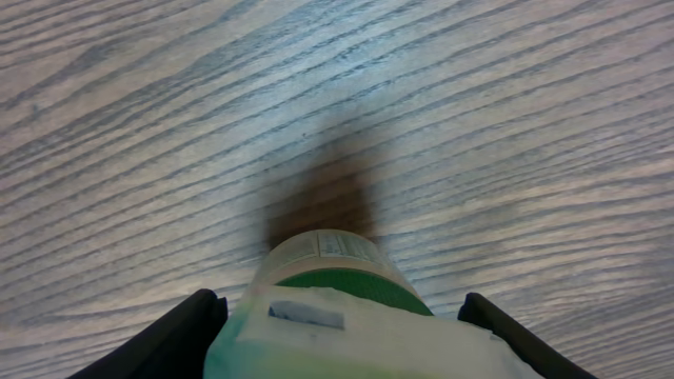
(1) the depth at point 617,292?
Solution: 18cm
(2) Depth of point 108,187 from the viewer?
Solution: 17cm
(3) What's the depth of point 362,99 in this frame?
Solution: 16cm
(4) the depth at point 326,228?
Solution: 17cm
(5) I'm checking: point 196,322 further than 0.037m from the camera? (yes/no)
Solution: yes
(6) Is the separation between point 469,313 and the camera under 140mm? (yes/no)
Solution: yes
